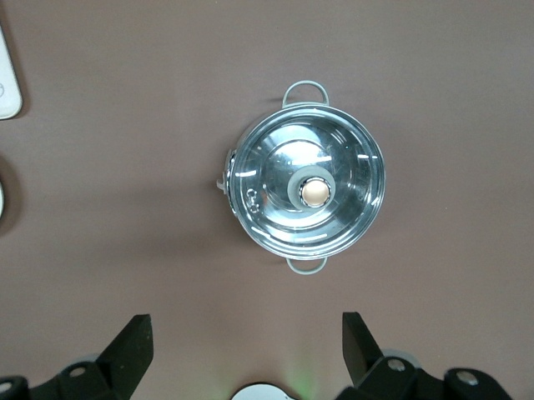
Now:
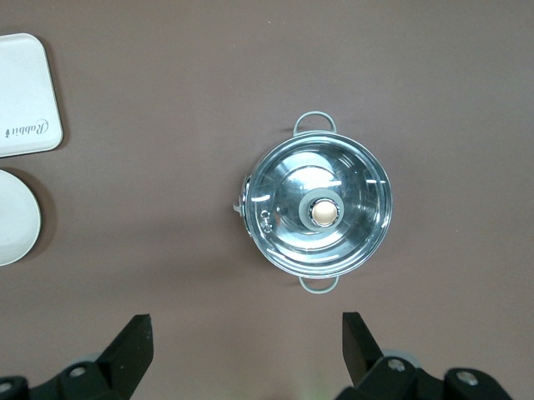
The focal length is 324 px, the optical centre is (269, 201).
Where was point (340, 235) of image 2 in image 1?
[328, 213]
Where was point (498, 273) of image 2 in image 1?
[484, 251]
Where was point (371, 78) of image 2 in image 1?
[367, 44]
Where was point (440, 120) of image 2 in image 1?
[437, 92]
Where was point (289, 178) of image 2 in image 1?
[277, 153]
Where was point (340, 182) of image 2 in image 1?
[329, 158]
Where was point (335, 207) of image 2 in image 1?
[327, 187]
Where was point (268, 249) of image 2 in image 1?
[254, 229]
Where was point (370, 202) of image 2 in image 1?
[362, 179]
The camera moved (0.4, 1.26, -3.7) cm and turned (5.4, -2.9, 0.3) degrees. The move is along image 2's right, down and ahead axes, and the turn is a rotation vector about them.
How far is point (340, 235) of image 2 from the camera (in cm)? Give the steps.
In image 1: (328, 213)
Lens distortion: small
Without the rotation = (328, 213) rotated by (-5.4, 2.9, -0.3) degrees = (346, 244)
Disparity in y = 244 - 235 = 9 px, too small to triangulate
Estimated depth ≈ 59.8 cm
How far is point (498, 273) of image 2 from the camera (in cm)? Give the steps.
In image 1: (484, 251)
Lens distortion: small
Without the rotation = (484, 251) rotated by (-5.4, 2.9, -0.3) degrees = (513, 284)
Disparity in x = 513 - 498 = 15 px
Pixels from centre = 513 - 269 = 244 px
Depth = (focal length · move right - pixels from centre · move ahead) / disparity = (324 · 0.4 - 244 · (-3.7)) / 15 = (129.6 - (-902.8)) / 15 = 1032.4 / 15 = 68.8 cm
